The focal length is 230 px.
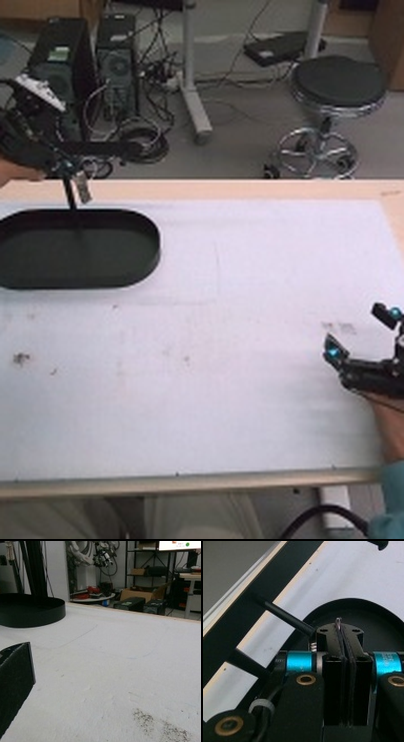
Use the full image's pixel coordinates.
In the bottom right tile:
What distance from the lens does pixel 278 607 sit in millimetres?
122

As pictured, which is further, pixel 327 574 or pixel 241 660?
pixel 327 574

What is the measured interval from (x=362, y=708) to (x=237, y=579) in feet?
4.183

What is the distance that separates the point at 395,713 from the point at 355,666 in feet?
0.079

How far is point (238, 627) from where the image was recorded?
0.125 meters

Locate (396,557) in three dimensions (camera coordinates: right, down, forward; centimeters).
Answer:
(13.9, -12.6, 33.0)

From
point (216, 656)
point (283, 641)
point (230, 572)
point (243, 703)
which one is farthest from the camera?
point (230, 572)

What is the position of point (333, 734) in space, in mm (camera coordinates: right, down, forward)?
(36, 108, 268)

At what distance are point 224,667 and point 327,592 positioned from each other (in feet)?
0.578

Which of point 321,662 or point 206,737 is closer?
point 206,737

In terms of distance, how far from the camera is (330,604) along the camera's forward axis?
29.1 centimetres

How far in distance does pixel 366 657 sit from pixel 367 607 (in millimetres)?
220

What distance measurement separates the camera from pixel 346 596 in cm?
32.1

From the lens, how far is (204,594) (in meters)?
1.251

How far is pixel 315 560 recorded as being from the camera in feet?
1.145

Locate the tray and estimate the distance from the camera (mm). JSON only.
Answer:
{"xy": [387, 625], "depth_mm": 295}

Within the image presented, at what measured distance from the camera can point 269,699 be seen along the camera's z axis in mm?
72

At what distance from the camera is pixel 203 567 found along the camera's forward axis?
1.305m
